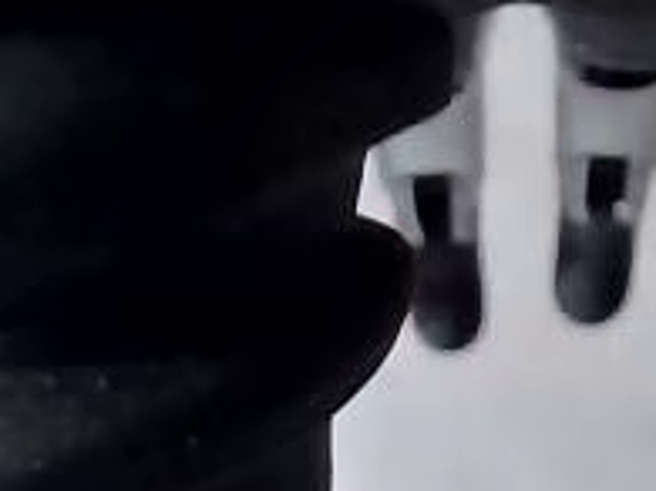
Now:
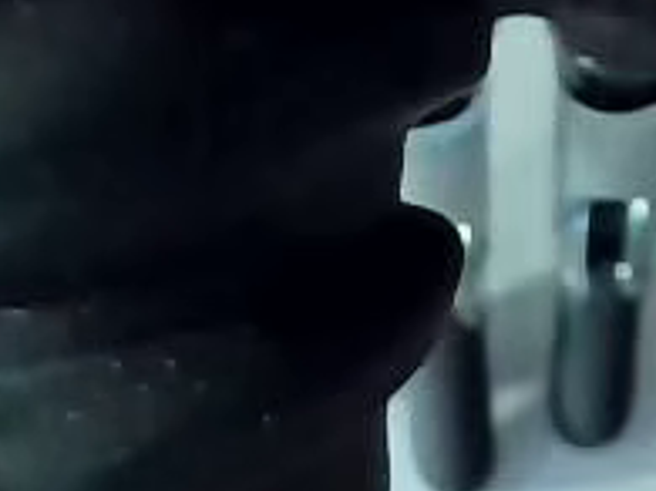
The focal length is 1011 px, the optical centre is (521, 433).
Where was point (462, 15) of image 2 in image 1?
on the gripper
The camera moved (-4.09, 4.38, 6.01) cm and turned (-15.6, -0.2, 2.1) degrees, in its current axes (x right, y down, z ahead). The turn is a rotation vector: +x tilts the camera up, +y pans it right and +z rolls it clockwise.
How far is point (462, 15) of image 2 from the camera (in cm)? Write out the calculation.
Match in image 1: it moves with the camera, so can't triangulate
Depth ≈ 6.0 cm
